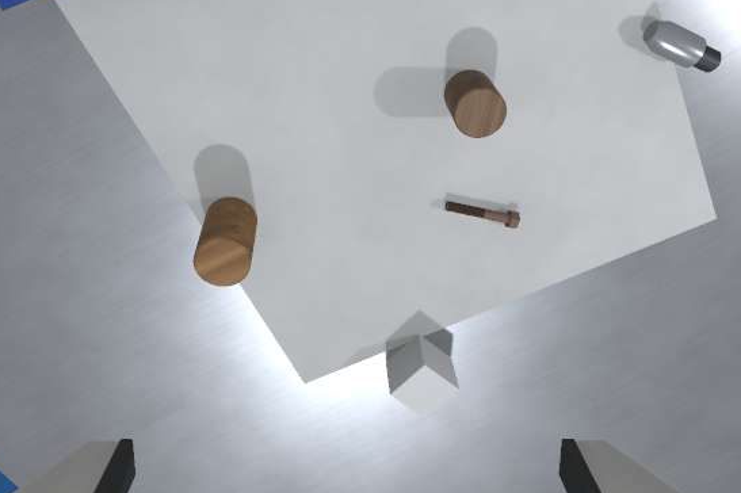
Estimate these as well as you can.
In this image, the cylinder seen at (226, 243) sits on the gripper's left.
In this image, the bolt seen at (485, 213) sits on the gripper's right.
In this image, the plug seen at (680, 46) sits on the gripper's right.
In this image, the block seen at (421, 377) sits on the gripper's right.
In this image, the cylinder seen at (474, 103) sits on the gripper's right.
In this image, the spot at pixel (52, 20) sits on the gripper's left.
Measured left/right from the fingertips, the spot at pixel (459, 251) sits 2.6 inches to the right.
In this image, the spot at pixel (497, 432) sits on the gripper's right.
